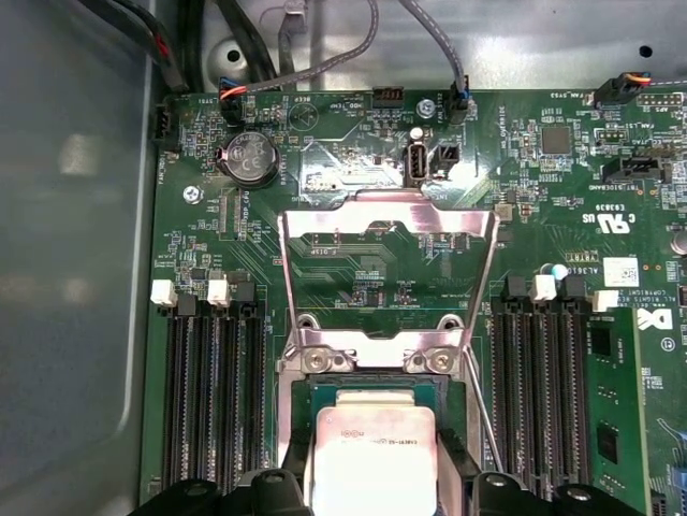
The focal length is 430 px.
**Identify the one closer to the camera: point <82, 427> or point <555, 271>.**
point <82, 427>

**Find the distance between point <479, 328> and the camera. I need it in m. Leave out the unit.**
0.162

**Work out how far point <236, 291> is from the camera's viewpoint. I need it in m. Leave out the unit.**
0.152

